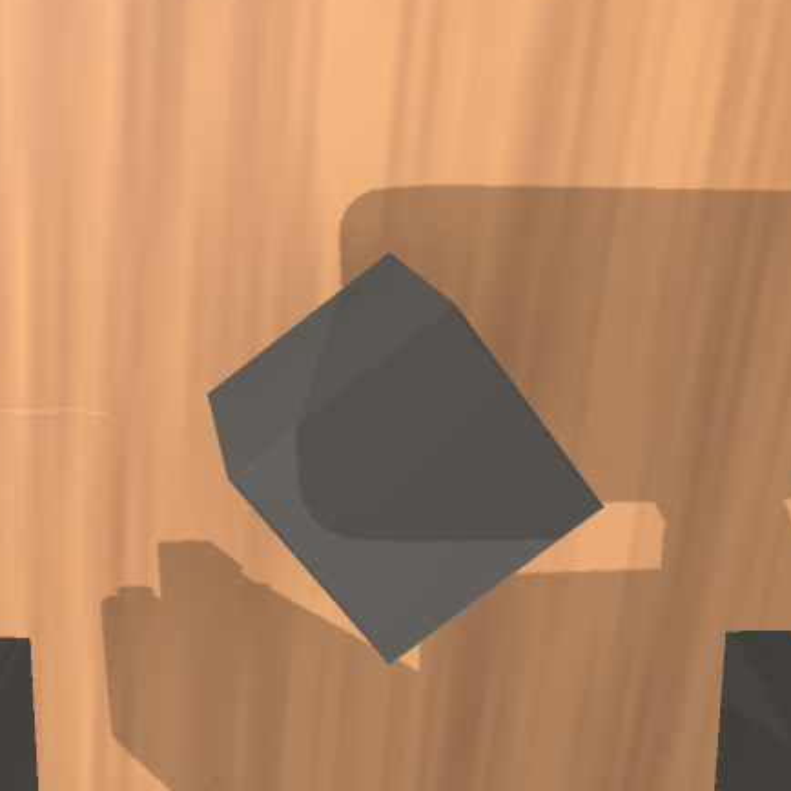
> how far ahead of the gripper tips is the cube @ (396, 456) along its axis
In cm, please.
2.6
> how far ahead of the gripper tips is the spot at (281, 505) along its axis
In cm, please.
2.5
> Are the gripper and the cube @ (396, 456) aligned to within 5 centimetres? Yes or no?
yes
